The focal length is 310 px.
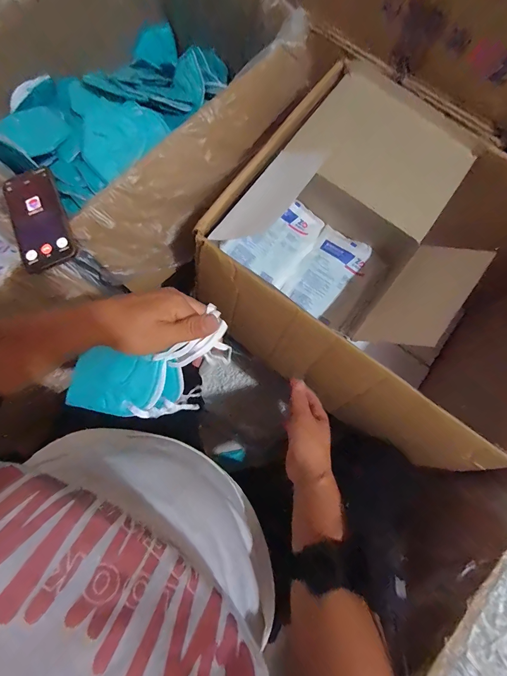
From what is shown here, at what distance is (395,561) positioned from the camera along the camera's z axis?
460mm

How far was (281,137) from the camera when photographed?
1.649 feet

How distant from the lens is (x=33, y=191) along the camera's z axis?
0.446m

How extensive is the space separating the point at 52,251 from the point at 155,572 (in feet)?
1.359

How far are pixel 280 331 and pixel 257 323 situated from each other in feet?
0.133

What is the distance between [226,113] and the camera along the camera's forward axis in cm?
51.3

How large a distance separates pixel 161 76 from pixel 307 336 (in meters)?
0.680

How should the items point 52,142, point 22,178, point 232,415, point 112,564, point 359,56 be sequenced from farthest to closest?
point 232,415 → point 52,142 → point 359,56 → point 22,178 → point 112,564

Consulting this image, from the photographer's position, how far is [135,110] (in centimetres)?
56.4

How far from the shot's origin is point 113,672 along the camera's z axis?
151 mm

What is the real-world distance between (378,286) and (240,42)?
0.775 metres

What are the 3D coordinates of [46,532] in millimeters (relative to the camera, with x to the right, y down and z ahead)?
(-124, 116, 185)

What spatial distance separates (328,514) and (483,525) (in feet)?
0.912

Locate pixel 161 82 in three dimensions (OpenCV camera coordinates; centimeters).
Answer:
(-19.9, -54.8, 66.5)

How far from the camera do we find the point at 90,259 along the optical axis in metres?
0.495

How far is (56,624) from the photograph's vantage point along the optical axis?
15.7cm

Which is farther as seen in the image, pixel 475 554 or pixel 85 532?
pixel 475 554

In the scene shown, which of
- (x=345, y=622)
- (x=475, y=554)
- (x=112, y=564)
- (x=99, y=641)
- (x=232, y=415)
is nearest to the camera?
(x=99, y=641)

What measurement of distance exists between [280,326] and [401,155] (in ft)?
1.535

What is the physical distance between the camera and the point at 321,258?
1.840 feet

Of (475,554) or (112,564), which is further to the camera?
(475,554)

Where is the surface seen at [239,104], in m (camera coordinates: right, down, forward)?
(-0.024, -0.396, 0.525)
